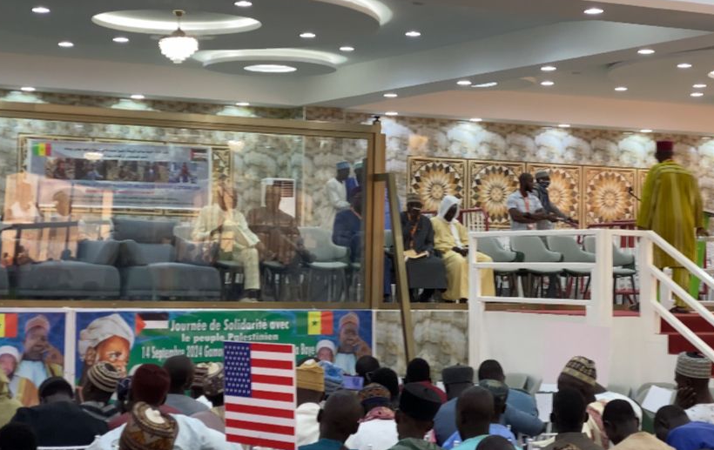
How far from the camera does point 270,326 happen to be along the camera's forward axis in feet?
37.4

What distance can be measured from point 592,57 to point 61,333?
733 cm

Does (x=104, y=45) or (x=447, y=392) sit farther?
(x=104, y=45)

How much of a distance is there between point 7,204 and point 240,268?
216 cm

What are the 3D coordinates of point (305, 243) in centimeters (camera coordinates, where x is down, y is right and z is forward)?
(17, -48, 1219)

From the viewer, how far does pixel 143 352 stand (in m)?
10.8

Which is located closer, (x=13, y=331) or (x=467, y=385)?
(x=467, y=385)

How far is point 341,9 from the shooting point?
13.3 metres

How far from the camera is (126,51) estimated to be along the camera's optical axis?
16790 millimetres

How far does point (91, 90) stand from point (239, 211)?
6788 mm

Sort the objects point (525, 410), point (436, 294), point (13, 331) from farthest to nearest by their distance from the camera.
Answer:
1. point (436, 294)
2. point (13, 331)
3. point (525, 410)

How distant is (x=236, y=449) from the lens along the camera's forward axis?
17.9ft

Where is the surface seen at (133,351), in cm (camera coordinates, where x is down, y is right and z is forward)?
(104, -184, 1077)

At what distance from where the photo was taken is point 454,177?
68.4ft

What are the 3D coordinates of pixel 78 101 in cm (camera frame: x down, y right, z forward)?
(-176, -396, 1851)

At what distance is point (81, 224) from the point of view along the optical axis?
11339 millimetres

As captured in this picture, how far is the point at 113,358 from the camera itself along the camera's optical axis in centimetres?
1070

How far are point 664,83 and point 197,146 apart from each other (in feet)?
30.1

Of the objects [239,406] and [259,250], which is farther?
[259,250]

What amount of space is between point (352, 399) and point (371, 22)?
951cm

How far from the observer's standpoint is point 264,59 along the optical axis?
639 inches

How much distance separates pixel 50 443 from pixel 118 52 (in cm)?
1172

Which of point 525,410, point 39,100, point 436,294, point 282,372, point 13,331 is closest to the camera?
point 282,372
